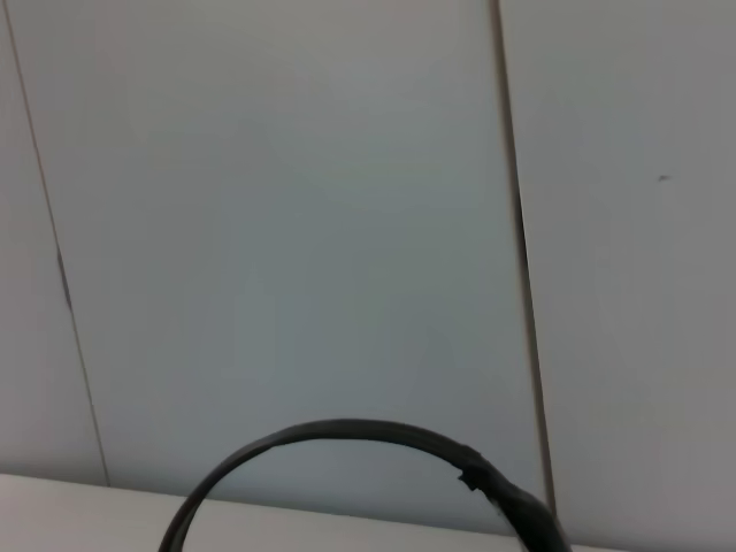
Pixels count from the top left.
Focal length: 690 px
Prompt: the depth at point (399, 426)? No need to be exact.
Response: 461 millimeters.

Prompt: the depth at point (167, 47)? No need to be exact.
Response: 477 millimeters.

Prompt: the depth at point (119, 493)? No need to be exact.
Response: 572 millimeters.

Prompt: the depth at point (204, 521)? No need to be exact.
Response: 505 millimeters.

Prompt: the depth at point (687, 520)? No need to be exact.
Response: 394 millimeters.

